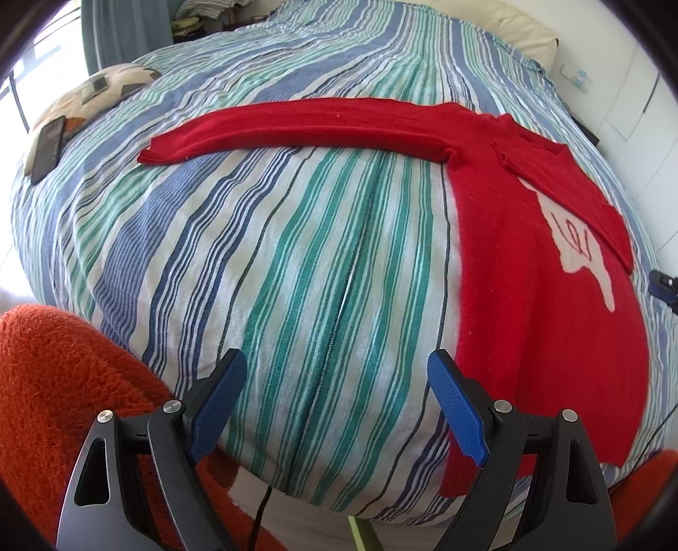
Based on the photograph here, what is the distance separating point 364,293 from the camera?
0.506ft

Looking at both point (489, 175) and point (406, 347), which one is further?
point (489, 175)

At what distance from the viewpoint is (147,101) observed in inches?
11.44

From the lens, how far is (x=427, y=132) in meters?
0.25

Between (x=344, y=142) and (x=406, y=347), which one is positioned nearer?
(x=406, y=347)

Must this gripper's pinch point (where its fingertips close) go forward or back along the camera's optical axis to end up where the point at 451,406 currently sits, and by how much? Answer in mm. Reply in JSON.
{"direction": "back", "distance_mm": 47}

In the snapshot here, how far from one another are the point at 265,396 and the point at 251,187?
5.99 inches

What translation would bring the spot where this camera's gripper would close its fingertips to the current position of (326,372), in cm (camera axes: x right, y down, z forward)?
(-0.4, 1.5, 0.7)

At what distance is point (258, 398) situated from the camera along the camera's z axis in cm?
13.5

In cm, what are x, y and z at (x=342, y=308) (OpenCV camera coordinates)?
(0.4, 1.5, 15.0)

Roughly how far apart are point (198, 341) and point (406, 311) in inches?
5.03

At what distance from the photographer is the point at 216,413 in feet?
0.25

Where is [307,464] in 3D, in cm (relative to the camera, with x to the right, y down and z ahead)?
(-1.7, 11.3, 13.2)

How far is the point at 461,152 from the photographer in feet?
0.77

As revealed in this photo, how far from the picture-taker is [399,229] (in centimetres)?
18.0

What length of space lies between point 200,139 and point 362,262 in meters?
0.21

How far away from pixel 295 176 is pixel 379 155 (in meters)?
0.09

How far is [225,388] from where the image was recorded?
8.6cm

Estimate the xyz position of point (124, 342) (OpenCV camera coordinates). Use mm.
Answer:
(-154, 45, 142)

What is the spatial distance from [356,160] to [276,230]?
0.10 m

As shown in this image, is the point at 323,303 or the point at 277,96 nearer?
the point at 323,303

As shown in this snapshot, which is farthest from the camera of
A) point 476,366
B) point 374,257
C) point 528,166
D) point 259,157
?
point 528,166

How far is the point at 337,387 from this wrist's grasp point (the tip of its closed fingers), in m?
0.02

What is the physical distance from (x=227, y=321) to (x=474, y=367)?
150 mm

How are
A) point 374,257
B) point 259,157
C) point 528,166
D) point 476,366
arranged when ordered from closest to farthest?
1. point 476,366
2. point 374,257
3. point 259,157
4. point 528,166

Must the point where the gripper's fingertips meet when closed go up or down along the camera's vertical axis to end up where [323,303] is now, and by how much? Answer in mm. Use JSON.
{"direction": "up", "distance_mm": 22}

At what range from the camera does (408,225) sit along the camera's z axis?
0.597 feet
